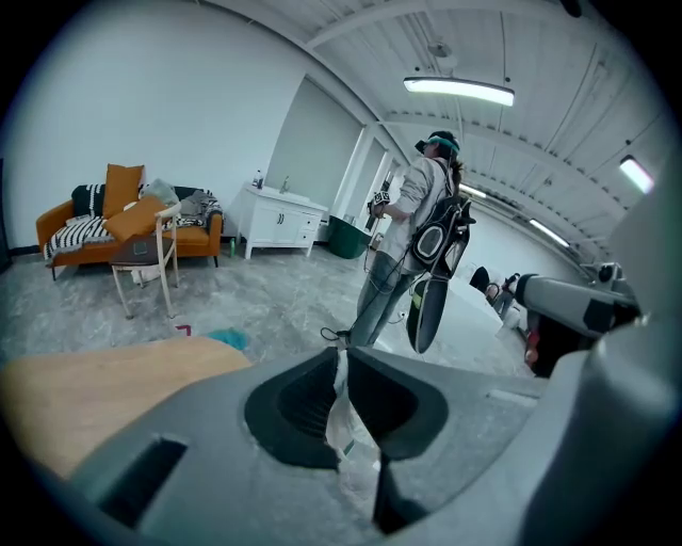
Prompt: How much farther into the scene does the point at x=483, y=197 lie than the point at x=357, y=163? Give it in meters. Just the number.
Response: 0.61

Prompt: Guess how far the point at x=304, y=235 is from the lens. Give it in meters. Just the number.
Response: 2.20

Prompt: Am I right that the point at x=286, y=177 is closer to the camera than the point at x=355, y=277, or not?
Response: yes

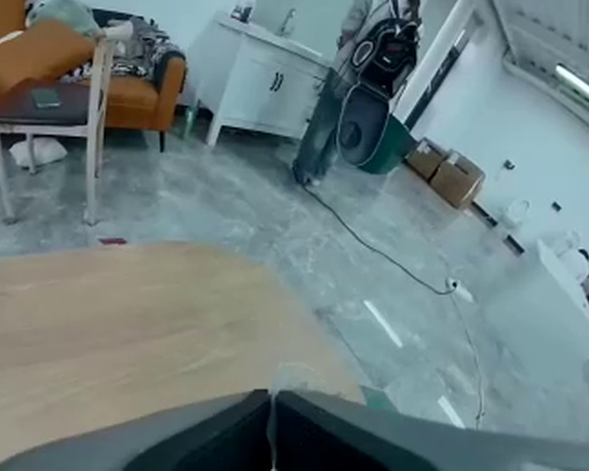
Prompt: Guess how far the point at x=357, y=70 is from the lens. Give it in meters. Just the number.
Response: 1.47

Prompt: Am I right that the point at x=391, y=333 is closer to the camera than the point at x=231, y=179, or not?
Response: yes

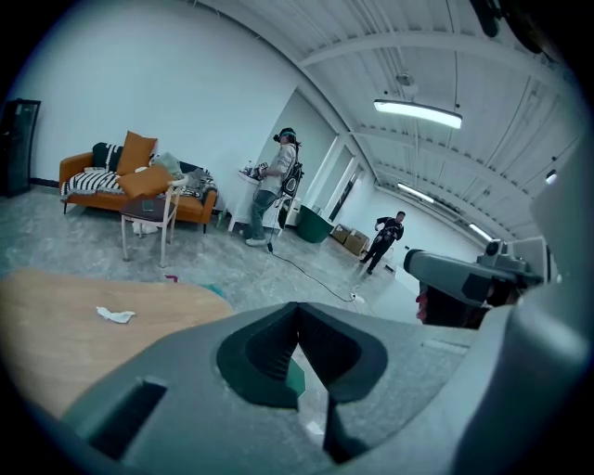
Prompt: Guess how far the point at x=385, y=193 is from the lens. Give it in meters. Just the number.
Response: 4.90

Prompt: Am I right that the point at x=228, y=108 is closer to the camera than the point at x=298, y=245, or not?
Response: yes

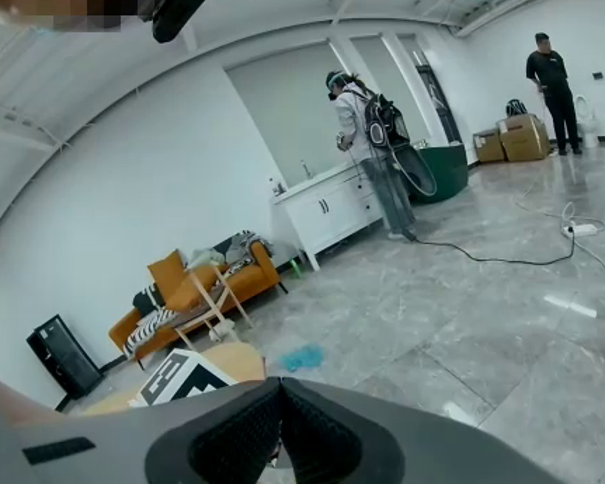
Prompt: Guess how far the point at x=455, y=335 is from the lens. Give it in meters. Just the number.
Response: 0.73

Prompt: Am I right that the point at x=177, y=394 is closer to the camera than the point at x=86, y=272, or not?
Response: yes

